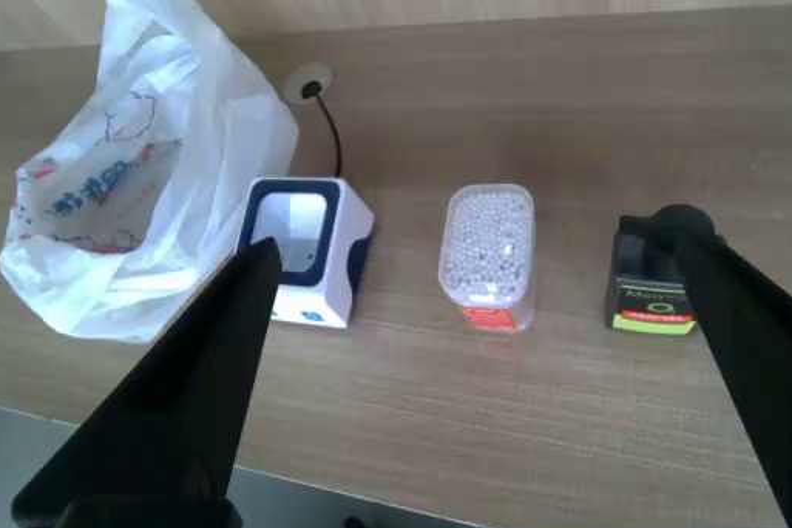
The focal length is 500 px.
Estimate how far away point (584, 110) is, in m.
0.48
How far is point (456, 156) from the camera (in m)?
0.49
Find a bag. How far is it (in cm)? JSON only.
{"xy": [135, 187], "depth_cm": 55.9}
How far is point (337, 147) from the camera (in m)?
0.53
